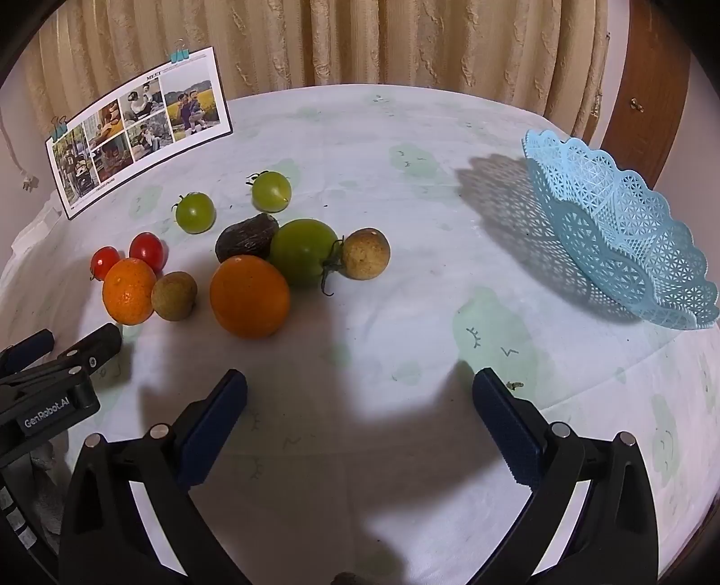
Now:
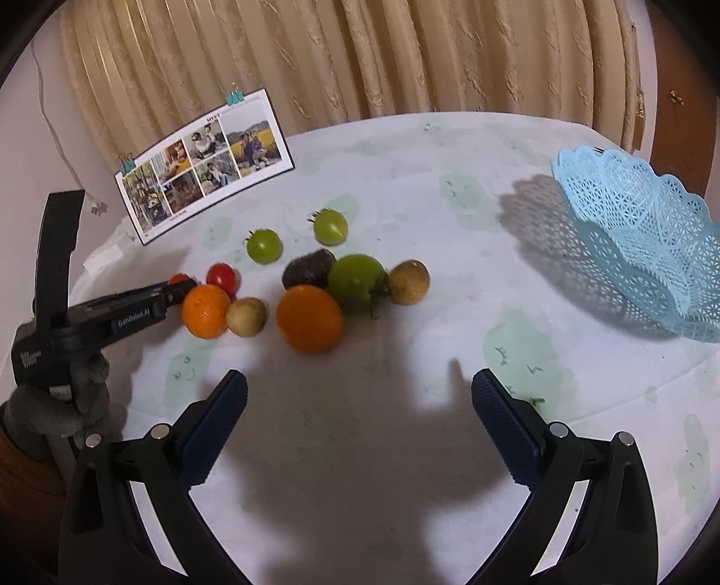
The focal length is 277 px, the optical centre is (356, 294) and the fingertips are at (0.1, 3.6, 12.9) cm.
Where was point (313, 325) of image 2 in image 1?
[257, 304]
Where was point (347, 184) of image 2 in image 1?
[290, 149]
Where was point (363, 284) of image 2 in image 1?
[314, 254]
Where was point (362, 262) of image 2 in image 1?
[312, 228]
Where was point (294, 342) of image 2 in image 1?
[233, 325]
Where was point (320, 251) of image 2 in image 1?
[261, 216]
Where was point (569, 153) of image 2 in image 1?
[535, 136]
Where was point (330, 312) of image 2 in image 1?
[277, 287]
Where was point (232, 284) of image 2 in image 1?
[158, 258]
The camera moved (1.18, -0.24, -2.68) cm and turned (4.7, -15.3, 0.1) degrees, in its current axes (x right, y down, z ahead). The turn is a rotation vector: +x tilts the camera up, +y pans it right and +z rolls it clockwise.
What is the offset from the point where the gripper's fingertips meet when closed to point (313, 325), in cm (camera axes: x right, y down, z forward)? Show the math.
Same point in image 1: (257, 304)
Lens distortion: too large to triangulate
Depth by eye ≈ 14.5 cm
Right of the camera = (x - centre x) · depth / focal length = (313 - 356) · 14.5 / 277 = -2.3 cm
Down from the camera = (y - centre y) · depth / focal length = (325 - 294) · 14.5 / 277 = 1.6 cm
Offset = (right, down, depth) - fingertips = (-2.3, 1.6, 14.5) - (0.1, 3.6, 12.9) = (-2.4, -2.0, 1.6) cm
Is that point where the fingertips would close? no
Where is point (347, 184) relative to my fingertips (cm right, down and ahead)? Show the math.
Same point in image 1: (290, 149)
Lens distortion: too large to triangulate
Depth by eye ≈ 30.0 cm
Right of the camera ≈ -1.1 cm
Down from the camera ≈ -12.7 cm
Offset = (right, down, depth) - fingertips = (-1.1, -12.7, 30.0) - (0.1, 3.6, 12.9) = (-1.2, -16.3, 17.1) cm
Is that point where the fingertips would close? no
